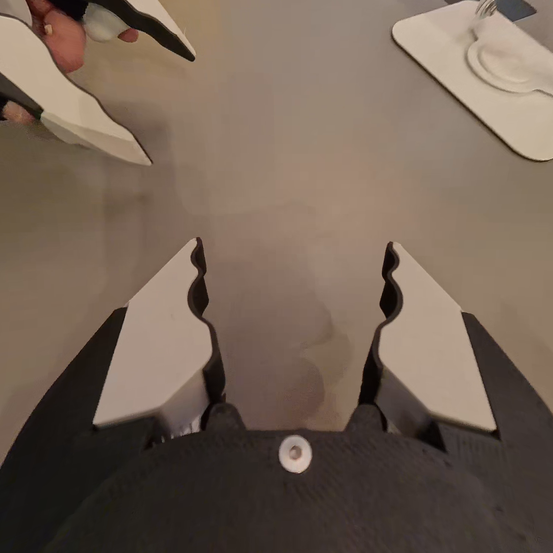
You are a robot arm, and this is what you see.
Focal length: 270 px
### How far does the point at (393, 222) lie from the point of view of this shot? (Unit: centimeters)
21.1 cm

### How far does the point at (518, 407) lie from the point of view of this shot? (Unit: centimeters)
5.9 cm

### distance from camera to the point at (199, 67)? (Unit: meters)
0.257 m

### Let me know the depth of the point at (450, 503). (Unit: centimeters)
4.4 cm

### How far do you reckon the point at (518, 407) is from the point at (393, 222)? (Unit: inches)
6.8 in

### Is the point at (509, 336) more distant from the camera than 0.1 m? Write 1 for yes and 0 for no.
1

